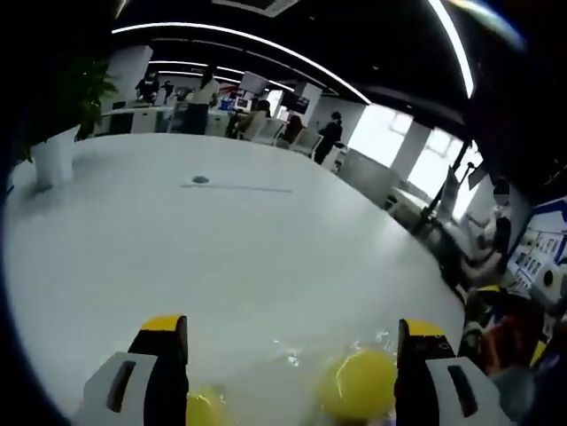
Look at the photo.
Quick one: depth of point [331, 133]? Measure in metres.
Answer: Somewhere near 3.088 m.
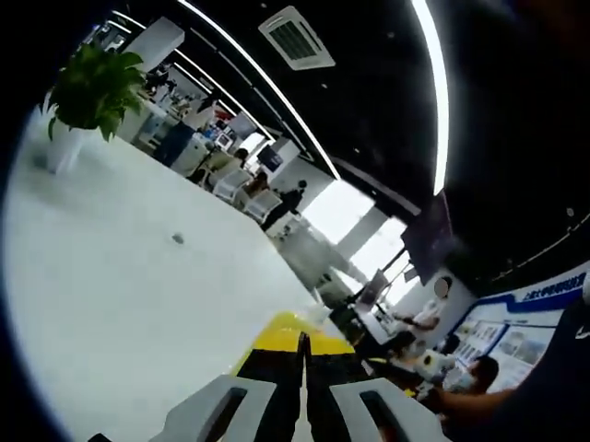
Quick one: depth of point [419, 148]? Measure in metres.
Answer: Somewhere near 2.286 m.
